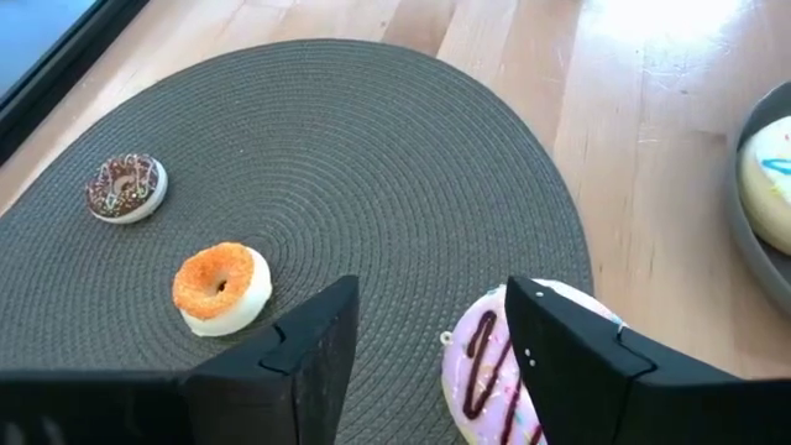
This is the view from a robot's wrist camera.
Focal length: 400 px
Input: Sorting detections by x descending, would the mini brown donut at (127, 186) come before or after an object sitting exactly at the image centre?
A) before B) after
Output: B)
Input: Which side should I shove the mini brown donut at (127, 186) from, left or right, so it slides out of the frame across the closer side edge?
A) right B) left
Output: A)
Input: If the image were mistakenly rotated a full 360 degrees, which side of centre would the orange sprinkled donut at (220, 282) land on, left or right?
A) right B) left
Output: B)
